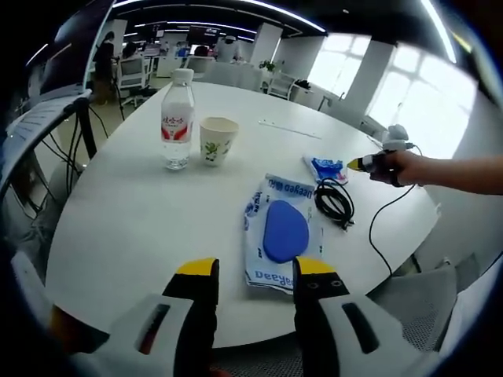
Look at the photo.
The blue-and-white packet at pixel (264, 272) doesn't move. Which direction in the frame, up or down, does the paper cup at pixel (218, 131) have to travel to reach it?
down
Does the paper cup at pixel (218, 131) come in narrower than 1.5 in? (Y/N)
N
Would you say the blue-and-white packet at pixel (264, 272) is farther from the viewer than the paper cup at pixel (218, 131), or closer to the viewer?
closer
